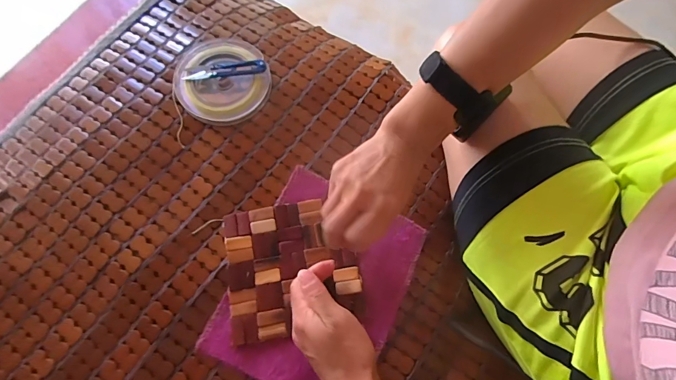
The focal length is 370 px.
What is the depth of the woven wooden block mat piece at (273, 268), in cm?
40.8
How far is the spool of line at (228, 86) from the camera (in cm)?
46.9
